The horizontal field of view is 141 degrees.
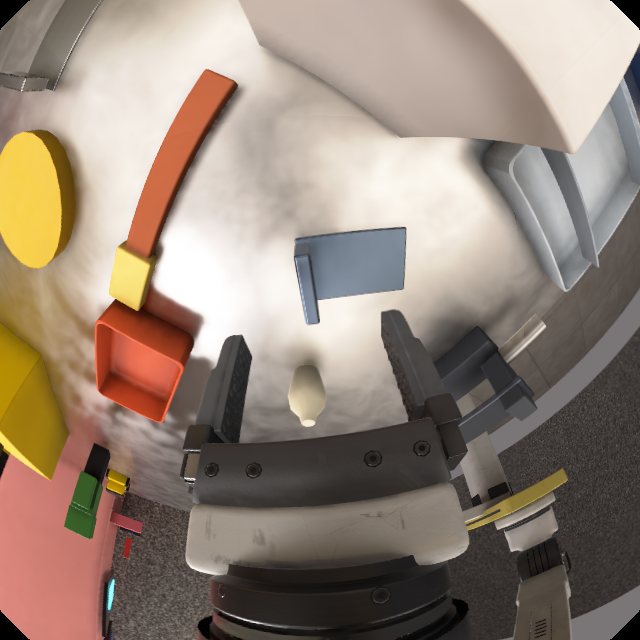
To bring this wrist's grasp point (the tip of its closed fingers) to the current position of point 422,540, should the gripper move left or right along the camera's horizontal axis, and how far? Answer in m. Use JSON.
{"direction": "right", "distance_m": 0.026}

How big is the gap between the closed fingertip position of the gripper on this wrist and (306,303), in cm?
4.2

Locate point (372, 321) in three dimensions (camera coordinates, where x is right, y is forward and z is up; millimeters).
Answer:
(46, 223, -1)

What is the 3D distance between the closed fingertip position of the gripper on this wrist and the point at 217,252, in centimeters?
10.1

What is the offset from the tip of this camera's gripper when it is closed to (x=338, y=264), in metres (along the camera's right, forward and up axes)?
(0.017, 0.055, 0.048)

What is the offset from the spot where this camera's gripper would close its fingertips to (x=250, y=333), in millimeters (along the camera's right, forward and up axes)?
(-57, 93, -4)

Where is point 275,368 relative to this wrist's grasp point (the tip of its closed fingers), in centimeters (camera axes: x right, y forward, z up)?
(-4.0, 12.1, -4.0)

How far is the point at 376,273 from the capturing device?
7.53 inches

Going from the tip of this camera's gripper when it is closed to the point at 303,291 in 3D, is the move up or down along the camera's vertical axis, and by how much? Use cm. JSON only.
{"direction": "up", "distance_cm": 2.6}

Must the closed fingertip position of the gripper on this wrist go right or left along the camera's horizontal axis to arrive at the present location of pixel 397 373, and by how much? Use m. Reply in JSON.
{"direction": "right", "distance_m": 0.036}

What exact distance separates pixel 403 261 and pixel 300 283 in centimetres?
8.2

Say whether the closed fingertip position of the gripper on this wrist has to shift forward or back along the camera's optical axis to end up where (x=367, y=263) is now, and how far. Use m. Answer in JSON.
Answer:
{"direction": "forward", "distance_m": 0.056}

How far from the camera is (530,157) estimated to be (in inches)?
5.09

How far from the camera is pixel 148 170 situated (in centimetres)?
13.1

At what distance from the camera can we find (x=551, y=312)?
136.6 cm

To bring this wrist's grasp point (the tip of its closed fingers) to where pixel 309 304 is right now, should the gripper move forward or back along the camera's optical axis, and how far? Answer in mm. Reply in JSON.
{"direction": "forward", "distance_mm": 38}

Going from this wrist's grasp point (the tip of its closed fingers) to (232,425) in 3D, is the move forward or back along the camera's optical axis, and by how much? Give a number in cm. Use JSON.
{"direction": "back", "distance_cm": 3.7}

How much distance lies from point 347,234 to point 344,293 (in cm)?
4.8

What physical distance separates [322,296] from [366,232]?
60 mm

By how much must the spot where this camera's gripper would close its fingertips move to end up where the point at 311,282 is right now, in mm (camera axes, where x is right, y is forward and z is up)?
(-2, 29, 31)
